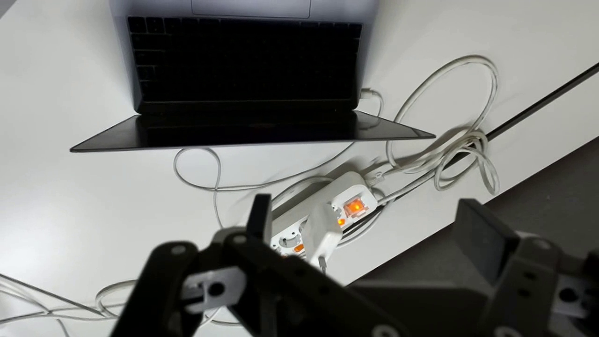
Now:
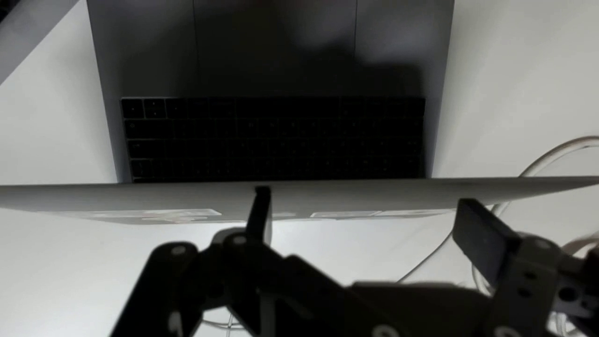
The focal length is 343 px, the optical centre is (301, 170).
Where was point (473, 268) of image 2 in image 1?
[387, 147]
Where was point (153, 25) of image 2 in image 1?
out of view
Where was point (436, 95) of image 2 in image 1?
[370, 21]
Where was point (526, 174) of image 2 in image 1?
[427, 81]
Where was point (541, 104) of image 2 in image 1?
[442, 30]
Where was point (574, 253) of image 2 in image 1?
[453, 136]
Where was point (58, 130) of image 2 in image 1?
[74, 40]
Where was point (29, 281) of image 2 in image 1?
[60, 160]
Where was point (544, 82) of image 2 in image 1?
[446, 13]
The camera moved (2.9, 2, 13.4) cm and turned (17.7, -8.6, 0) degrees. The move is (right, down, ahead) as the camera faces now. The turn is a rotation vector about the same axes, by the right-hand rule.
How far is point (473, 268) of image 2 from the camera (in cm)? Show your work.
In image 1: (387, 147)
Lens distortion: small
With the camera's turn undone = (387, 147) rotated by (-17.7, 8.6, 0) degrees = (448, 256)
Shift in x = 448 - 473 = -25 px
Pixels from centre = 448 - 301 = 147 px
Depth = (focal length * move right - pixels from centre * move ahead) / shift = (343 * 2.9 - 147 * 13.4) / (-25) = (994.7 - 1969.8) / (-25) = -975.1 / (-25) = 39.0 cm
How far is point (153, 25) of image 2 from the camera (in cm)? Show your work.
In image 1: out of view, so can't triangulate
Depth ≈ 28.8 cm
